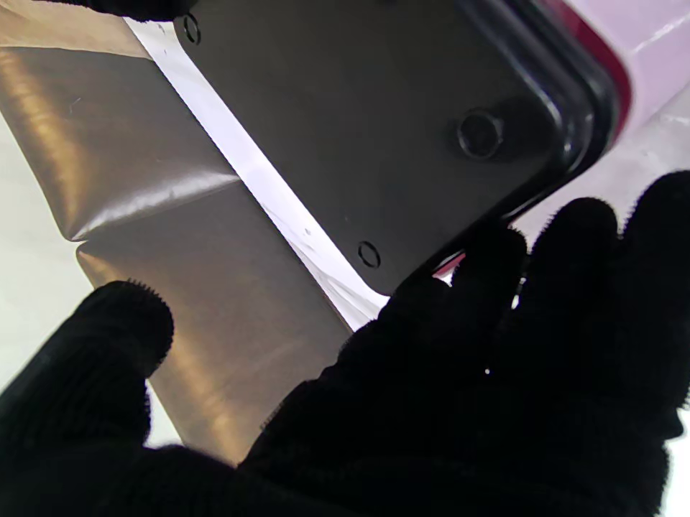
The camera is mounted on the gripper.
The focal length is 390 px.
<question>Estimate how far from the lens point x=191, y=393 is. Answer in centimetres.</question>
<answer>Somewhere near 34.9cm.</answer>
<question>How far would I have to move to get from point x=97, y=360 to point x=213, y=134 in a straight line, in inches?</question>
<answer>16.6in or so.</answer>
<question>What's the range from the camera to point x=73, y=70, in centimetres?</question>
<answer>About 46.7cm.</answer>
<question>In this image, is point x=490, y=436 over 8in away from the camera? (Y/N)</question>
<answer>N</answer>
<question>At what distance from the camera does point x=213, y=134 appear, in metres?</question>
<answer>The camera is 0.466m from point x=213, y=134.</answer>
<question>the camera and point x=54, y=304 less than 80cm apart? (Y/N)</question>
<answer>Y</answer>
